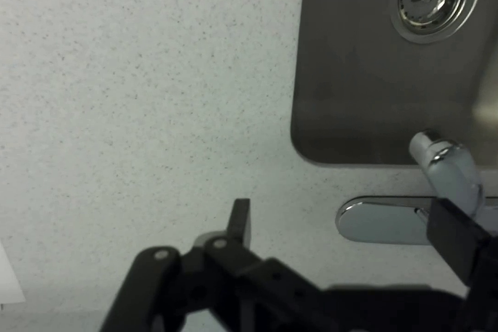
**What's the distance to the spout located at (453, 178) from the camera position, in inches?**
The camera is 7.4 inches from the spout located at (453, 178).

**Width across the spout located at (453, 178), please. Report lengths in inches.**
I'd say 1.0 inches.

